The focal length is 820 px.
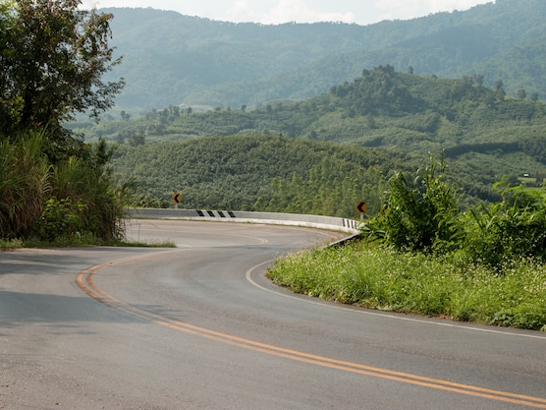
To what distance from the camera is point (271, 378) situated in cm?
831

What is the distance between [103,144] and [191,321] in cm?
2638

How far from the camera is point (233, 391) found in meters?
7.69

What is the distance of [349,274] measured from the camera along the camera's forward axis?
614 inches

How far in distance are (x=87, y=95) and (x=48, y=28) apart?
3.56 m

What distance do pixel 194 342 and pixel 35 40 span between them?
25.9 meters

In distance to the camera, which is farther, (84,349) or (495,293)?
(495,293)

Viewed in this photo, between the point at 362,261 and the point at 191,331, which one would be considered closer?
the point at 191,331

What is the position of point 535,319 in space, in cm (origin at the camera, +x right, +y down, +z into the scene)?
(383, 166, 1192)

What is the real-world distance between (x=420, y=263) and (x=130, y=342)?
25.0 ft

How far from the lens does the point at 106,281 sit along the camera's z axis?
1739 centimetres

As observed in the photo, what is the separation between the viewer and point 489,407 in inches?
285

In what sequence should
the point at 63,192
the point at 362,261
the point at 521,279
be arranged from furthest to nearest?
the point at 63,192 → the point at 362,261 → the point at 521,279

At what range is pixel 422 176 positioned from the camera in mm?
19194

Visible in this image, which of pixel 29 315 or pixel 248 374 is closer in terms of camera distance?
pixel 248 374

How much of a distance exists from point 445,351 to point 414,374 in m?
1.44

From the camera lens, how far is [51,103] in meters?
34.4

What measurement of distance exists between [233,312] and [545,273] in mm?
5295

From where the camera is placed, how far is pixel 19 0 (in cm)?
3317

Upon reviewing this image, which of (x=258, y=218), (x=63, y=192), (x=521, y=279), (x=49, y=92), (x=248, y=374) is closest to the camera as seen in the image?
(x=248, y=374)

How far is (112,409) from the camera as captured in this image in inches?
278

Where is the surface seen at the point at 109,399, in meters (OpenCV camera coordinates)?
(-1.46, 1.74, 7.38)

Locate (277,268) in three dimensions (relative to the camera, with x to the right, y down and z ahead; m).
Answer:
(0.11, 1.52, 19.59)
